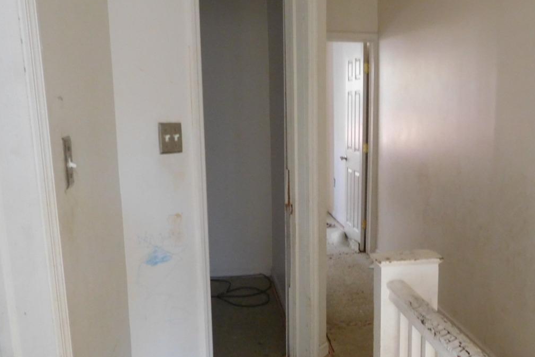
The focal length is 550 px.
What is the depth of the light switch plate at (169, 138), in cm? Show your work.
Opposite edges: (170, 122), (170, 154)
Actual span: about 12.4 cm
Span in pixels = 154 - 122 = 32 px
Depth = focal length * actual span / span in pixels = 550 * 12.4 / 32 = 213.1 cm
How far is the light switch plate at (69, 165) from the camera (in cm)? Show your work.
Opposite edges: (67, 135), (71, 186)
Actual span: about 11.8 cm
Span in pixels = sqrt((71 - 67)^2 + (186 - 135)^2) = 51 px
Depth = focal length * actual span / span in pixels = 550 * 11.8 / 51 = 127.3 cm
